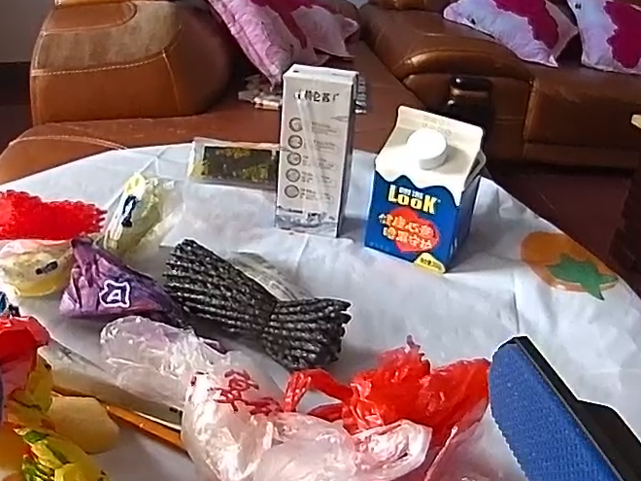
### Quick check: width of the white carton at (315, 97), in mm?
about 55 mm

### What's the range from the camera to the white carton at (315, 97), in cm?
about 44.9 cm

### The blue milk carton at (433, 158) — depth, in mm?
about 419 mm

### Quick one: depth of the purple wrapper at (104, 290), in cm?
about 36.2 cm

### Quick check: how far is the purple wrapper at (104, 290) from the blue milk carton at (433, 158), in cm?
about 24.6 cm

